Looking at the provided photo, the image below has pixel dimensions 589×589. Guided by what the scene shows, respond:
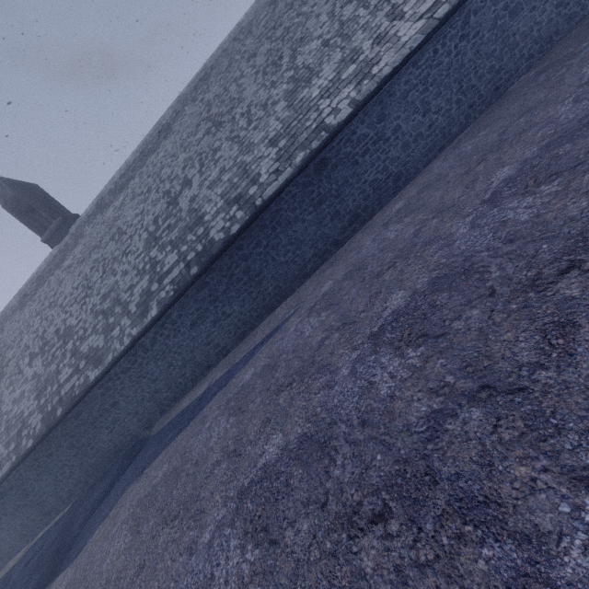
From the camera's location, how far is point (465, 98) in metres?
9.03

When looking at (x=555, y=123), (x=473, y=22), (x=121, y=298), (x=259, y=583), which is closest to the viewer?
(x=259, y=583)

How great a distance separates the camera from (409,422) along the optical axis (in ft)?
11.0

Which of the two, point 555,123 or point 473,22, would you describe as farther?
point 473,22

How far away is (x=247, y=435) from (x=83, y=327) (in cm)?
1037

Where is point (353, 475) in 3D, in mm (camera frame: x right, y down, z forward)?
(690, 2102, 3424)

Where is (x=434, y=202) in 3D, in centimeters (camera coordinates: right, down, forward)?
(339, -221, 712)

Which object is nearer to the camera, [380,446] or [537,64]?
[380,446]

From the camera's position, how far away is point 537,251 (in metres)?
3.75

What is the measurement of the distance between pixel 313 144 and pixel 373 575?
967 centimetres

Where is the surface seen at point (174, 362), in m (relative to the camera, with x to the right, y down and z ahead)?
(-4.54, 2.56, 11.14)

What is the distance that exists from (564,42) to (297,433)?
41.1 ft

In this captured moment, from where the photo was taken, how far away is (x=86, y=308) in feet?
41.7

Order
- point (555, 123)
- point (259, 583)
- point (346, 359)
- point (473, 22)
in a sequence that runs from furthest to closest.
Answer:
point (473, 22) > point (555, 123) > point (346, 359) > point (259, 583)

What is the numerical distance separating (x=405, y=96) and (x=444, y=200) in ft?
14.2

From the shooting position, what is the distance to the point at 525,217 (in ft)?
14.3

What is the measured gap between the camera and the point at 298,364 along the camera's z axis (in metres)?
6.38

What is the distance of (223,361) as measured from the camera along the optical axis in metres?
11.1

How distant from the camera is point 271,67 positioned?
11.1 metres

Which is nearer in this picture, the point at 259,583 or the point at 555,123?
the point at 259,583

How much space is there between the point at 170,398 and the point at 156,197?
27.4 feet

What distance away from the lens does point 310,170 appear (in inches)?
369

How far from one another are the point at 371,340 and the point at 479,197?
3.61m
